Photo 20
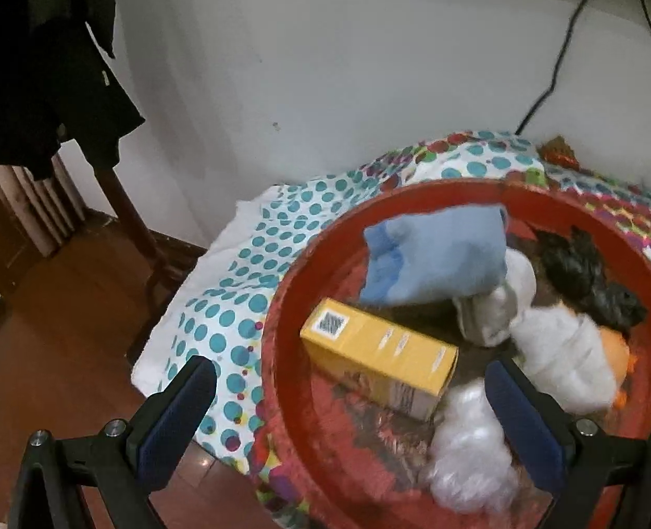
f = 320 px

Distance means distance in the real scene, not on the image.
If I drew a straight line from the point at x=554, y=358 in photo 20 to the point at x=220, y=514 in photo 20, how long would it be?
Taking depth into account, the point at x=554, y=358 in photo 20 and the point at x=220, y=514 in photo 20 are 89.7 cm apart.
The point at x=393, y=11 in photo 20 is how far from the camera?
From the lens, the point at x=393, y=11 in photo 20 is about 34.0 cm away.
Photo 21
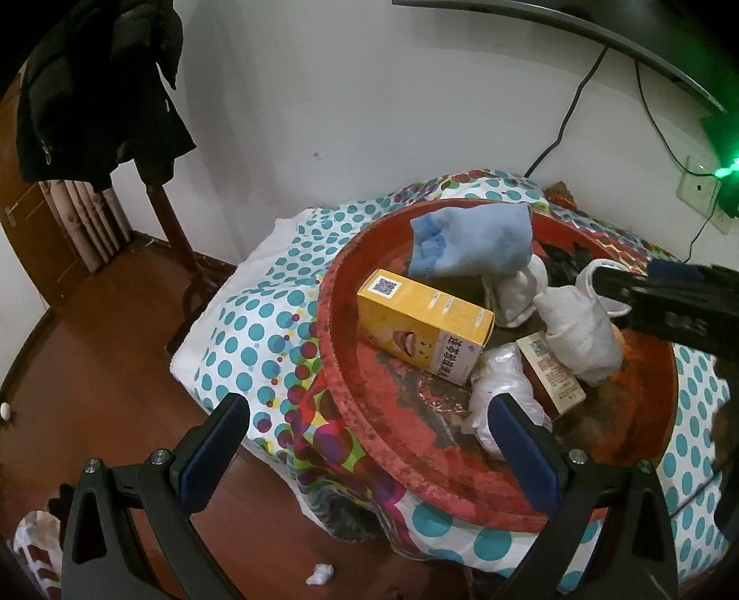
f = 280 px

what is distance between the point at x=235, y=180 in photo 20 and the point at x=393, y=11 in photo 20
The real-world distance between the point at x=235, y=180 in photo 20 and the point at x=393, y=11 in photo 20 is approximately 57.2 cm.
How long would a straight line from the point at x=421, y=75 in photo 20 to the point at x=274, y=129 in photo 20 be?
A straight line from the point at x=421, y=75 in photo 20 to the point at x=274, y=129 in photo 20 would be 32.4 cm long.
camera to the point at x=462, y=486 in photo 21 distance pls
Relative to the camera, the point at x=462, y=486 in photo 21 sits at a depth of 14.1 cm.
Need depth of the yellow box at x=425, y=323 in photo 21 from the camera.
Relative to the camera, the yellow box at x=425, y=323 in photo 21 sits at a depth of 16.5 cm.
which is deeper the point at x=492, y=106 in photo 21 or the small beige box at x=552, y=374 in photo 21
Depth comparison of the point at x=492, y=106 in photo 21 and the small beige box at x=552, y=374 in photo 21: the farther is the point at x=492, y=106 in photo 21.
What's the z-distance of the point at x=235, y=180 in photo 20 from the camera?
Seen from the camera, the point at x=235, y=180 in photo 20 lies at a depth of 79.2 cm.
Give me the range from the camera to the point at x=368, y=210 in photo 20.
The estimated depth of the point at x=368, y=210 in photo 20 from the camera is 28.2 cm.
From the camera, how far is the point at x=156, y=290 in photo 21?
The camera depth at the point at x=156, y=290 in photo 21 is 124.5 cm.
